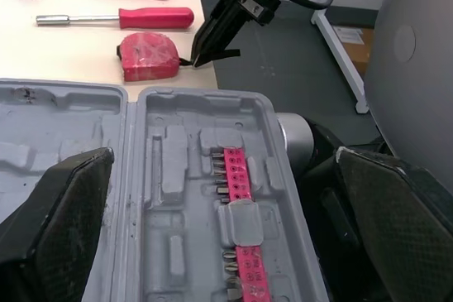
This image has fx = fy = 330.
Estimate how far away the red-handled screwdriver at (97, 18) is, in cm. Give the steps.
Real size ≈ 17.6 cm
Edges: (36, 18), (193, 18)
Size in the image = 193 − 36 = 157 px
Distance from the camera = focal length × real size / size in the image = 330 × 17.6 / 157 = 37.0 cm
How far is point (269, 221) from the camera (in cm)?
23.5
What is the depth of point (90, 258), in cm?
7.8
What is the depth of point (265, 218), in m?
0.236
